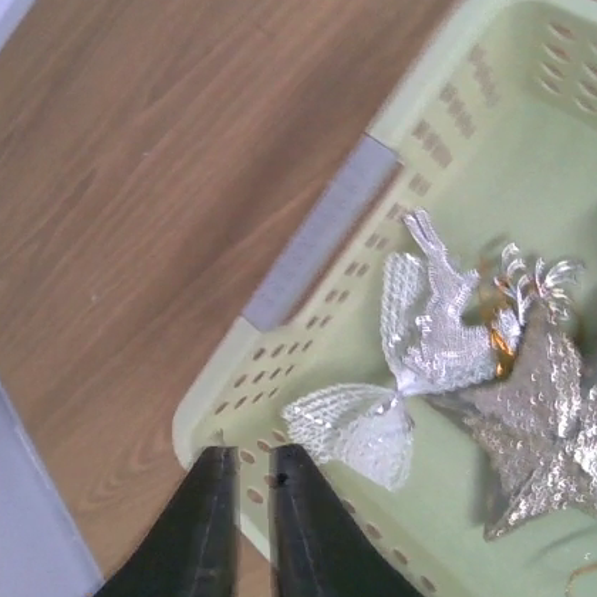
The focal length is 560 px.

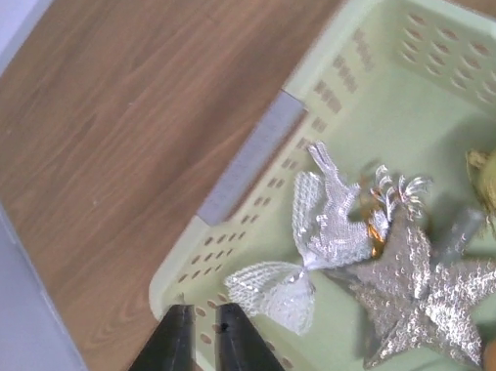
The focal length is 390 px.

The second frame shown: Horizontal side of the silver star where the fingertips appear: left
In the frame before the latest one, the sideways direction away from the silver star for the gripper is left.
